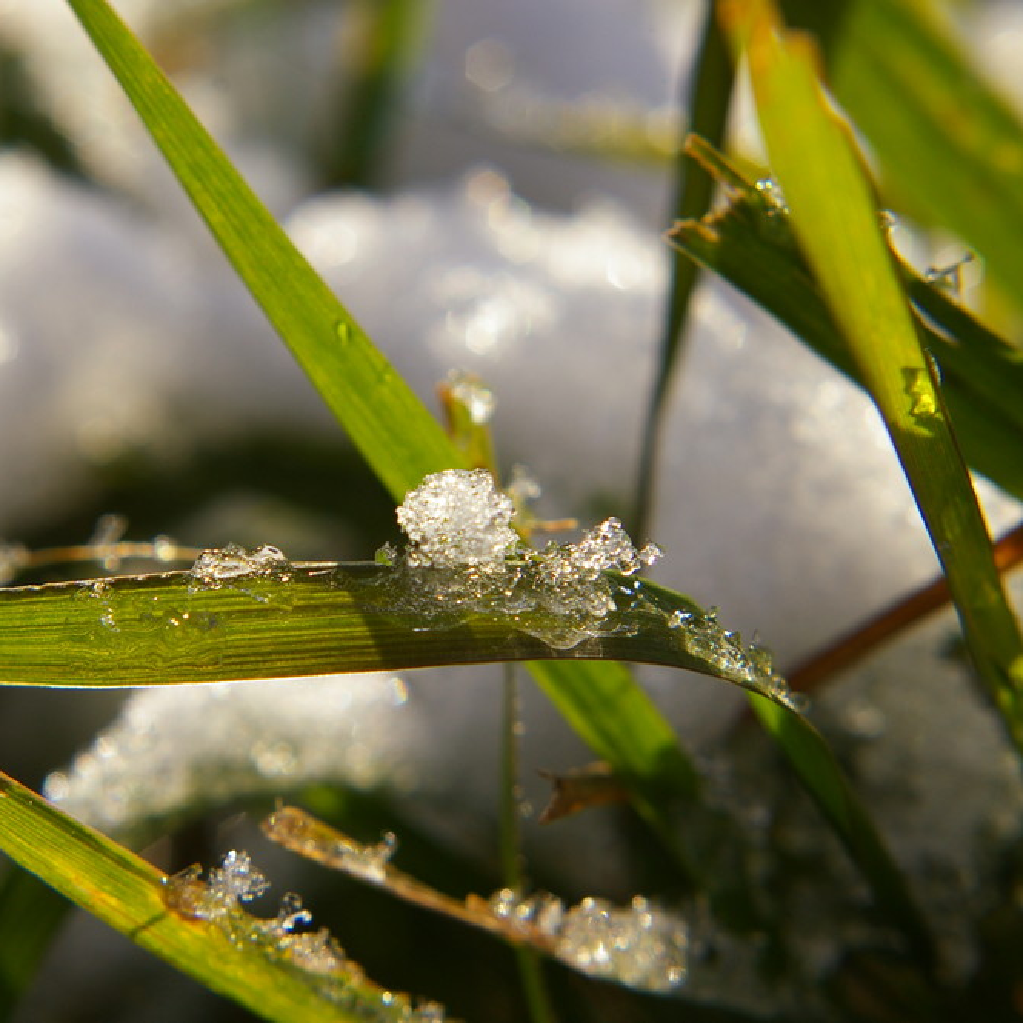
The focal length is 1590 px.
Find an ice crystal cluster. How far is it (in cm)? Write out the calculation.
Position in the image: (511, 568)
Opposite edges: (397, 519), (631, 626)
Apparent size = √((631 - 397)² + (626 - 519)²) = 257 px
Actual size ≈ 1.1 cm
Depth = focal length · actual size / apparent size = 1590 · 1.1 / 257 = 6.8 cm
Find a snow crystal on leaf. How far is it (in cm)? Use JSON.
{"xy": [457, 520], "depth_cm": 6.6}
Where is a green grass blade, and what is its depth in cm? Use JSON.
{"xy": [237, 633], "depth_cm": 6.6}
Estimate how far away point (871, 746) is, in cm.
8.3
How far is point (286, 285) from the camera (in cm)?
7.2
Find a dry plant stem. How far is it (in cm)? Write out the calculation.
Position in the image: (388, 877)
Opposite edges: (268, 819), (551, 951)
Apparent size = √((551 - 268)² + (951 - 819)²) = 312 px
Actual size ≈ 1.4 cm
Depth = focal length · actual size / apparent size = 1590 · 1.4 / 312 = 7.1 cm
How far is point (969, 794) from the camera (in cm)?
8.2
